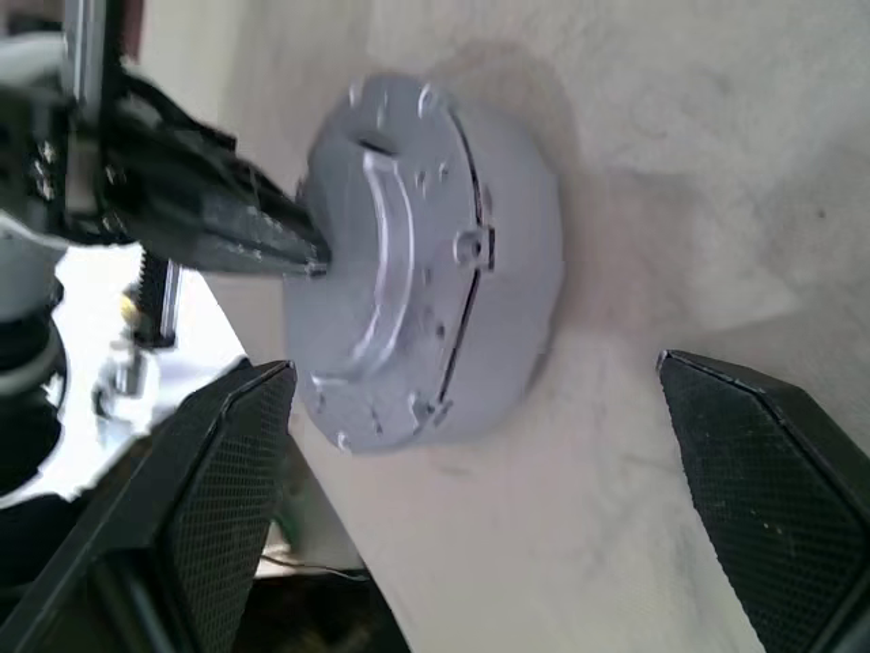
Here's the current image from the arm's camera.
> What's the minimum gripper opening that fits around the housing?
I'd say 5.4 centimetres.
